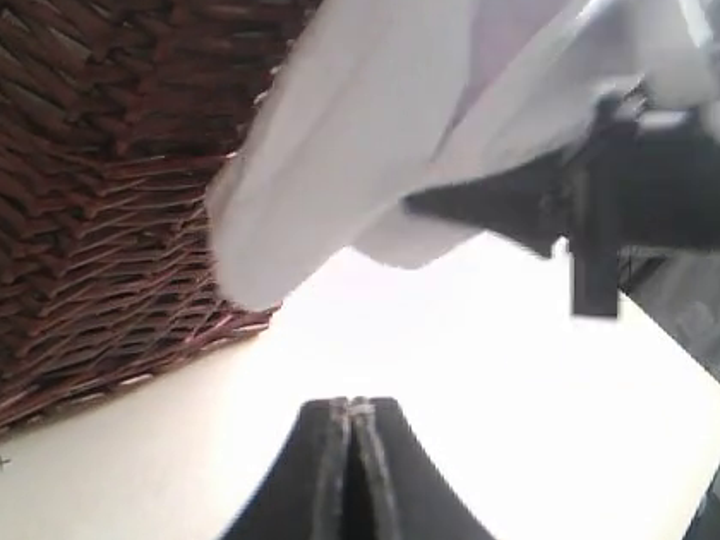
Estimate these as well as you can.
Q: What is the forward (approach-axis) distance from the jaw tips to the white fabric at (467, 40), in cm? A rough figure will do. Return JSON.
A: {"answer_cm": 18}
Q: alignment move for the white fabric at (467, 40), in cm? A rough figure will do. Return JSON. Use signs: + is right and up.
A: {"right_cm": 4, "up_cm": 3}
